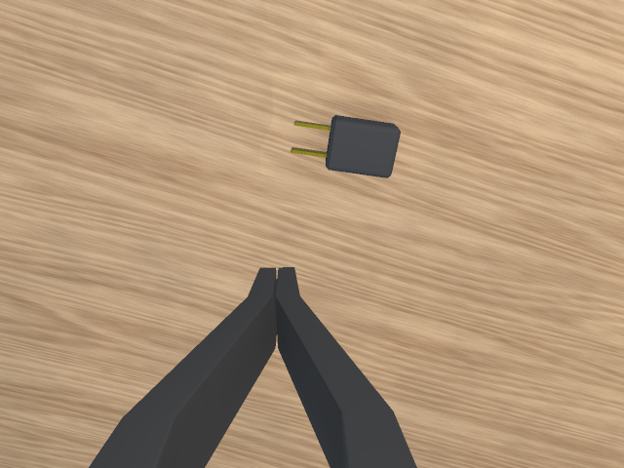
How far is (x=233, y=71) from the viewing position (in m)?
0.187

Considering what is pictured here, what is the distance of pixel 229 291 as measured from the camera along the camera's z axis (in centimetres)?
23.4

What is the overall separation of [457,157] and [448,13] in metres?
0.065

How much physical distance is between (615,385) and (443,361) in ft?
0.366

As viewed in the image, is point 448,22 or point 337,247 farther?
point 337,247

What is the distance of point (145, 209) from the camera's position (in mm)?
215

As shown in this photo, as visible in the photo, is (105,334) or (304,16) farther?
(105,334)

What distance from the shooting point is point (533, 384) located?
0.255m

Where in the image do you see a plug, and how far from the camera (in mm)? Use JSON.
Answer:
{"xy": [357, 145], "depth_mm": 181}

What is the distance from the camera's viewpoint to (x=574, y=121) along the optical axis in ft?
0.630

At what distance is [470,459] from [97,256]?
0.920ft

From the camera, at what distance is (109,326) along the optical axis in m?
0.246

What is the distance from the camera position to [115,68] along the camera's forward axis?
0.617 ft

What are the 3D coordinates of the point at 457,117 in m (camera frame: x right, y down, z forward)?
(0.070, -0.056, 0.193)

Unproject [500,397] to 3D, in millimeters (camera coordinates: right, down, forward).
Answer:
(122, 106, 260)

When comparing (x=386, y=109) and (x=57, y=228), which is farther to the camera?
(x=57, y=228)

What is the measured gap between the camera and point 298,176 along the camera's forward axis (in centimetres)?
20.6

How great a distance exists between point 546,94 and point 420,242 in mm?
92
